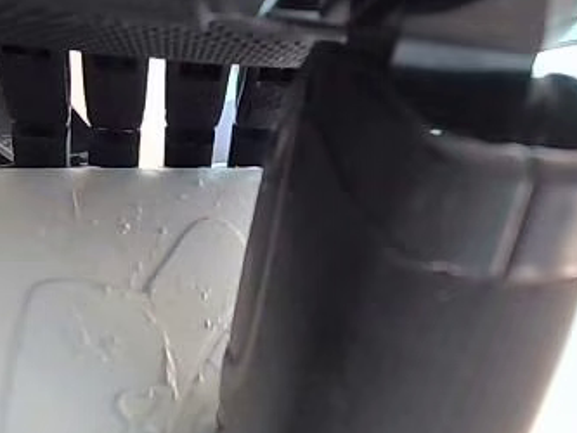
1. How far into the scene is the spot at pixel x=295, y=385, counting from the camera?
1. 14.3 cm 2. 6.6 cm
2
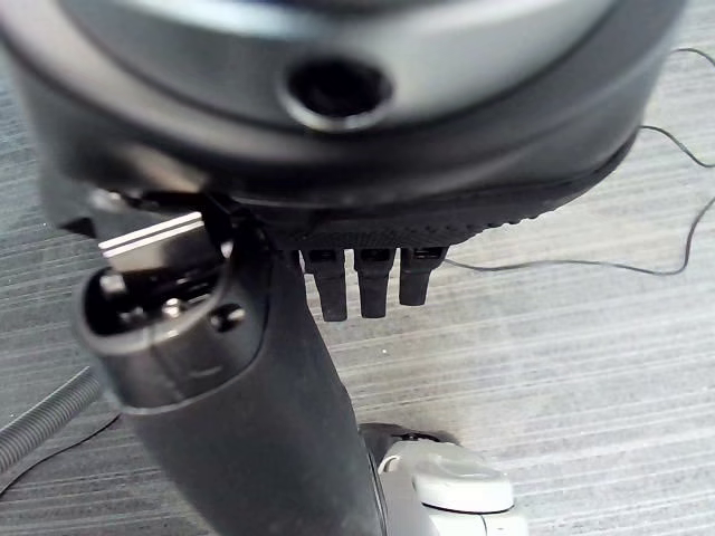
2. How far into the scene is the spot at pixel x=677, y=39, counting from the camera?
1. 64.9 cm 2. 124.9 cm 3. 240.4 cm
1
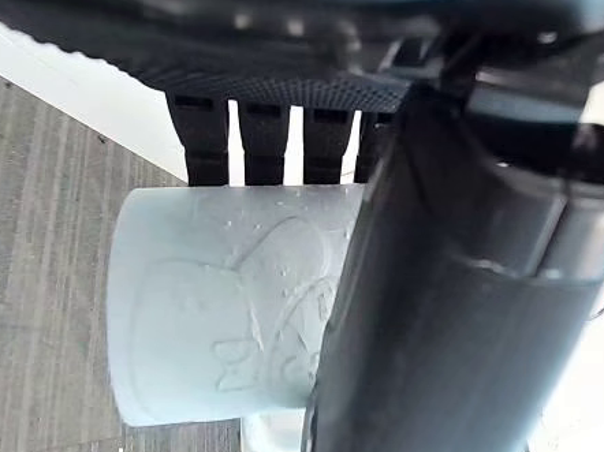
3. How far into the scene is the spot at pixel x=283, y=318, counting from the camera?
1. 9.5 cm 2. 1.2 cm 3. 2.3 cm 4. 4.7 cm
1
